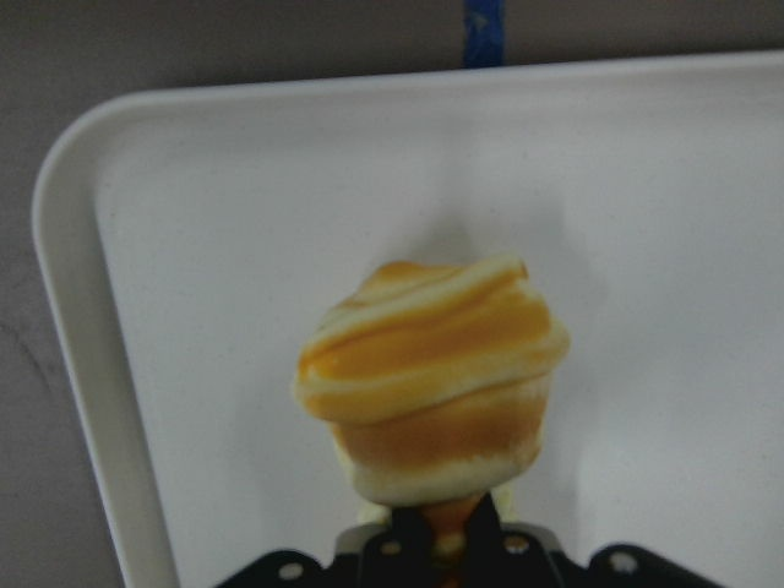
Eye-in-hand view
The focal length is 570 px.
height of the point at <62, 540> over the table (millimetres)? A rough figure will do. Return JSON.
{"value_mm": 0}
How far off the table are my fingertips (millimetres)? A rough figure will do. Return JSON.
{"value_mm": 16}
